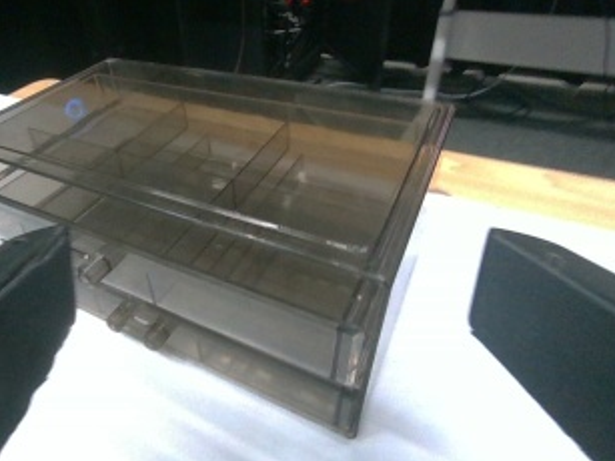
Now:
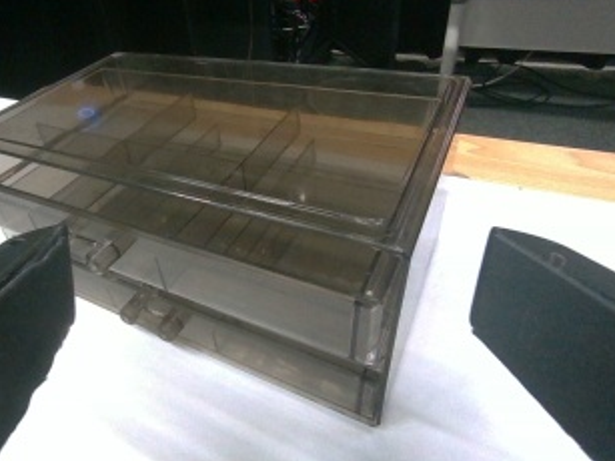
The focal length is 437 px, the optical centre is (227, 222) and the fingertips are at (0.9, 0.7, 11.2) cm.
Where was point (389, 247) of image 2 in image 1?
[372, 276]
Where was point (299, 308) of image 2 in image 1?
[284, 329]
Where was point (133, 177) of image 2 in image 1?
[119, 190]
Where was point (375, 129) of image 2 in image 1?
[362, 149]
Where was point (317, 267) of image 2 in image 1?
[300, 289]
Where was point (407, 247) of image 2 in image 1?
[389, 276]
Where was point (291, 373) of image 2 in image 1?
[271, 383]
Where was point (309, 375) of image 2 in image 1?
[289, 387]
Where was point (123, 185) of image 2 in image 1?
[109, 198]
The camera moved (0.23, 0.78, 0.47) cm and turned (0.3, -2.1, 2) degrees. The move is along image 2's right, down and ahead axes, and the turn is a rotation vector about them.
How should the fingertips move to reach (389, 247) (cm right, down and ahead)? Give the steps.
Same point in image 1: (372, 276)
Lens distortion: small
Without the rotation = (372, 276) rotated by (-0.3, 2.1, -2) degrees = (392, 274)
Shift in y = 274 − 247 = 27 px
Pixels from centre = 274 − 222 = 52 px
Depth = (focal length × move down − pixels from centre × move ahead) ÷ shift = (437 × 0.78 − 52 × 0.47) ÷ 27 = (340.86 − 24.44) ÷ 27 = 316.42 ÷ 27 = 11.7 cm
Right of the camera = (x − centre x) × depth ÷ focal length = (389 − 227) × 11.7 ÷ 437 = 4.3 cm
Down from the camera = (y − centre y) × depth ÷ focal length = (247 − 222) × 11.7 ÷ 437 = 0.7 cm
Offset = (right, down, depth) − fingertips = (4.3, 0.7, 11.7) − (0.9, 0.7, 11.2) = (3.4, 0.0, 0.5) cm
Would closing now pinch that exact spot? maybe
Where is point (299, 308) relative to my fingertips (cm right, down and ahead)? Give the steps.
Same point in image 1: (284, 329)
Lens distortion: small
Without the rotation = (284, 329) rotated by (-0.3, 2.1, -2) degrees = (304, 330)
Shift in y = 330 − 308 = 22 px
Pixels from centre = 330 − 222 = 108 px
Depth = (focal length × move down − pixels from centre × move ahead) ÷ shift = (437 × 0.78 − 108 × 0.47) ÷ 22 = (340.86 − 50.76) ÷ 22 = 290.1 ÷ 22 = 13.2 cm
Right of the camera = (x − centre x) × depth ÷ focal length = (299 − 227) × 13.2 ÷ 437 = 2.2 cm
Down from the camera = (y − centre y) × depth ÷ focal length = (308 − 222) × 13.2 ÷ 437 = 2.6 cm
Offset = (right, down, depth) − fingertips = (2.2, 2.6, 13.2) − (0.9, 0.7, 11.2) = (1.3, 1.9, 2.0) cm
Would closing now pinch that exact spot? no
